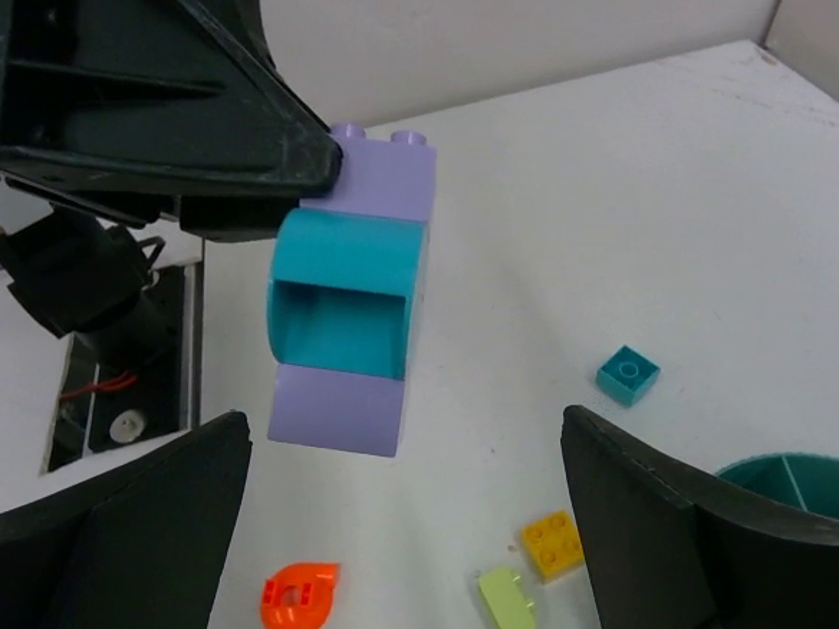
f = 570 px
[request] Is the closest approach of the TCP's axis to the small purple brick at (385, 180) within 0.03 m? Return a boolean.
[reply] false
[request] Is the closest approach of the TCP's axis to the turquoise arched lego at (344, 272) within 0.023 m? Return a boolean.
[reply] false
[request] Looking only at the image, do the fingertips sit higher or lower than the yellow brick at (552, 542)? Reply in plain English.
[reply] The fingertips are higher in the image.
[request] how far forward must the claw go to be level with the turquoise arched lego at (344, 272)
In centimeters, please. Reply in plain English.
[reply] Along the gripper's pointing direction, the turquoise arched lego at (344, 272) lies ahead of the fingertips by 1.2 cm.
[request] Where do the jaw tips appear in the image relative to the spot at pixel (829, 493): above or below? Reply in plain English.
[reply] The jaw tips appear above the spot at pixel (829, 493) in the image.
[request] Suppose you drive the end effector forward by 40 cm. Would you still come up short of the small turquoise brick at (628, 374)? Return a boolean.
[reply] false
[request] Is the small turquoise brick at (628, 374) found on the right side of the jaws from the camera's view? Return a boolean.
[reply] true
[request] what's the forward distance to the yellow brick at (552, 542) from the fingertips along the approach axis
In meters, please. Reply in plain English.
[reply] The yellow brick at (552, 542) lies ahead of the gripper tips, along the gripper axis, by 0.049 m.
